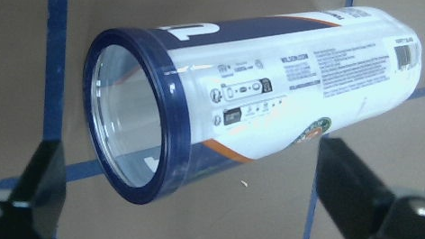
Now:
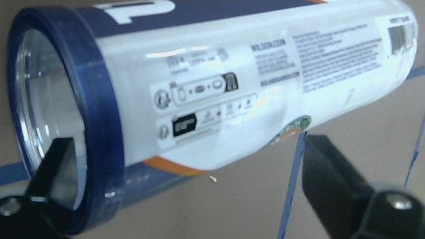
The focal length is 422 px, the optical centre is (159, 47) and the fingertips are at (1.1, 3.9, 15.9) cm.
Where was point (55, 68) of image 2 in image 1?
[119, 78]
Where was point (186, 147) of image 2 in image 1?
[233, 134]
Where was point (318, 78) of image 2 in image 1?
[335, 86]
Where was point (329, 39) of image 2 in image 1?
[343, 55]
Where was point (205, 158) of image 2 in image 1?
[247, 146]
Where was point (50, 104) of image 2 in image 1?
[115, 106]
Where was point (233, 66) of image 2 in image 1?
[267, 73]
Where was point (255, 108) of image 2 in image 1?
[285, 107]
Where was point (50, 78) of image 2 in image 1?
[115, 87]
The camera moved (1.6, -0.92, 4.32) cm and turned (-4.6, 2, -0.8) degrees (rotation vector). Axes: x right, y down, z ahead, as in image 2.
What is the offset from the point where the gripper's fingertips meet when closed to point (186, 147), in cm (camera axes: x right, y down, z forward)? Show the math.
Match in image 1: (233, 134)
Lens distortion: small
Corrected for the turn = (233, 134) rotated by (4.6, -2, 0.8) degrees = (216, 100)
Shift in y = 100 - 147 = -47 px
Pixels from centre = 100 - 47 = 53 px
Depth = (focal length * move down - pixels from centre * move ahead) / shift = (422 * (-0.92) - 53 * 4.32) / (-47) = (-388.24 - 228.96) / (-47) = -617.2 / (-47) = 13.1 cm
Right of the camera = (x - centre x) * depth / focal length = (186 - 159) * 13.1 / 422 = 0.8 cm
Down from the camera = (y - centre y) * depth / focal length = (147 - 47) * 13.1 / 422 = 3.1 cm
Offset = (right, down, depth) - fingertips = (0.8, 3.1, 13.1) - (1.1, 3.9, 15.9) = (-0.3, -0.8, -2.8) cm
Between the fingers? maybe
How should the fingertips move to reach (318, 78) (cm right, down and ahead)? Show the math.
Match in image 1: (335, 86)
Lens distortion: small
Corrected for the turn = (335, 86) rotated by (4.6, -2, 0.8) degrees = (317, 54)
Shift in y = 54 - 78 = -24 px
Pixels from centre = 54 - 47 = 7 px
Depth = (focal length * move down - pixels from centre * move ahead) / shift = (422 * (-0.92) - 7 * 4.32) / (-24) = (-388.24 - 30.24) / (-24) = -418.48 / (-24) = 17.4 cm
Right of the camera = (x - centre x) * depth / focal length = (318 - 159) * 17.4 / 422 = 6.6 cm
Down from the camera = (y - centre y) * depth / focal length = (78 - 47) * 17.4 / 422 = 1.3 cm
Offset = (right, down, depth) - fingertips = (6.6, 1.3, 17.4) - (1.1, 3.9, 15.9) = (5.5, -2.6, 1.5) cm
Between the fingers? no
